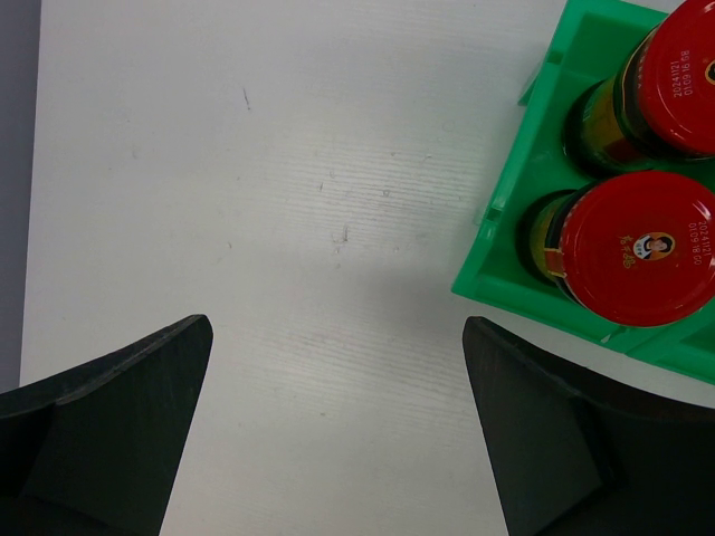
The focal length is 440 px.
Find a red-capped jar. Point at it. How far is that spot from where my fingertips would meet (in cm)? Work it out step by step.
Where the fingertips would meet: at (336, 324), depth ≈ 14.9 cm
Red-capped jar: at (623, 242), depth ≈ 18.1 cm
Forward = object depth - fingertip depth = 18.1 - 14.9 = 3.2 cm
Right of the fingertips ≈ 11.9 cm
Down from the fingertips ≈ -3.0 cm
Distance = sqrt(forward^2 + right^2 + down^2) = sqrt(3.2^2 + 11.9^2 + (-3.0)^2) = 12.7 cm
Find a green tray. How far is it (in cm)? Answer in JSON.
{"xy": [597, 34], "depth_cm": 24.2}
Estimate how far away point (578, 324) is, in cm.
27.9
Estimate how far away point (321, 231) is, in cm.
34.3
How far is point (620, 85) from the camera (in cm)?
19.6
